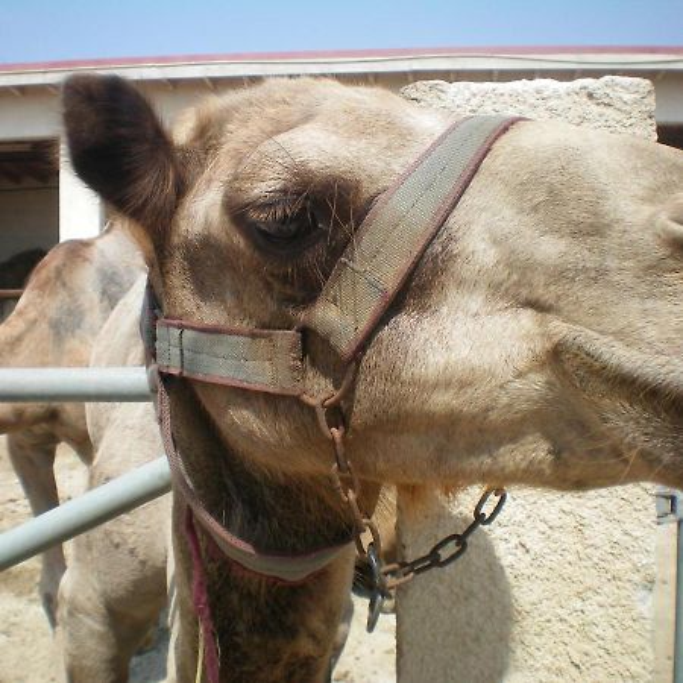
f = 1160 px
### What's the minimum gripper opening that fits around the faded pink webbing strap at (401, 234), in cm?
About 4.7 centimetres

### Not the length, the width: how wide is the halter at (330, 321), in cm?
About 29.5 centimetres

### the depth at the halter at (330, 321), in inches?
About 33.7 inches

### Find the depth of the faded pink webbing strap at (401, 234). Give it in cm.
About 83.1 centimetres

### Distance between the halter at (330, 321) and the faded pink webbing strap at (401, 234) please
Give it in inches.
About 3.3 inches

